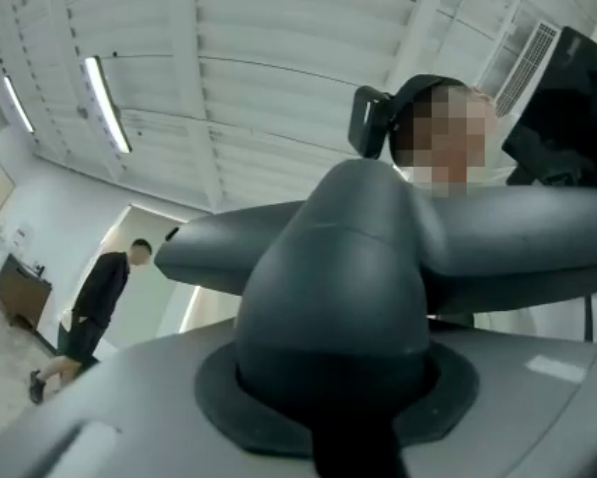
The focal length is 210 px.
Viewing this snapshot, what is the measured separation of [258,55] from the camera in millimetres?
1279

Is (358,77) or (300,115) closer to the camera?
(358,77)

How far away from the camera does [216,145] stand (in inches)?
85.13

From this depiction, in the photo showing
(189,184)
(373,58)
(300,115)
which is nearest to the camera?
(373,58)

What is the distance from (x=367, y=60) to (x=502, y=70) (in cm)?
106.9

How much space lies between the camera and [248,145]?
2.08 metres

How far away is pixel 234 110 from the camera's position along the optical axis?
1755 mm

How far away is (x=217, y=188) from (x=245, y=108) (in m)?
1.26

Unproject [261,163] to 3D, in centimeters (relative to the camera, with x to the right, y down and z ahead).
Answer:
(-42.8, -83.0, 225.5)

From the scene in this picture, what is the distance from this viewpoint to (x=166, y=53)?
1.32 metres

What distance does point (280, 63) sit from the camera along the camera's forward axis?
4.283 ft

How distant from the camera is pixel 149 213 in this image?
9.973 feet

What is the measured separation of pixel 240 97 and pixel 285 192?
122.5 centimetres

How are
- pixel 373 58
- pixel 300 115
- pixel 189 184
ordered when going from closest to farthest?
pixel 373 58 → pixel 300 115 → pixel 189 184

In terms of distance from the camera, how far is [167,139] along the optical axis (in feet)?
7.24

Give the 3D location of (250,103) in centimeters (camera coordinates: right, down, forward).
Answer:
(-47.0, -120.2, 166.0)

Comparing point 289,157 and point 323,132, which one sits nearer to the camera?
point 323,132

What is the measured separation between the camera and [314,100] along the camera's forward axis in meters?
1.51

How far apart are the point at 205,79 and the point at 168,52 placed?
0.43 metres

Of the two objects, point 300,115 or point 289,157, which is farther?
point 289,157

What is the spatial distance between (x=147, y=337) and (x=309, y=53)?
133.06 inches

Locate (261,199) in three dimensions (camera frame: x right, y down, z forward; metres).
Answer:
(-0.503, -0.515, 2.799)

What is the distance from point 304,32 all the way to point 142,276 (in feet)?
10.80
